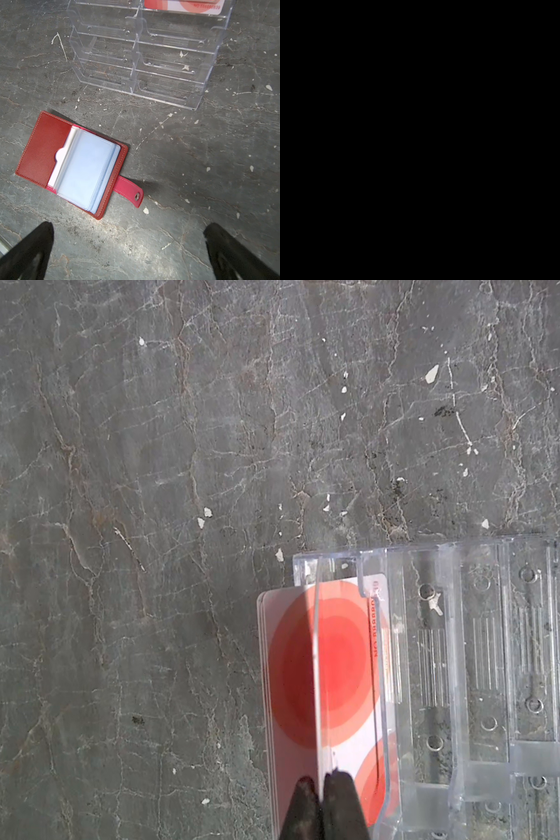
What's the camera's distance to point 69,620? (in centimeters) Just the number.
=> 30.5
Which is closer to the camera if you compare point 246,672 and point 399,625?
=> point 399,625
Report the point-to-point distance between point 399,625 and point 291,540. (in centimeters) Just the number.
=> 7.5
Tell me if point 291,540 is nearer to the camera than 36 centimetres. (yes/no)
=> Yes.
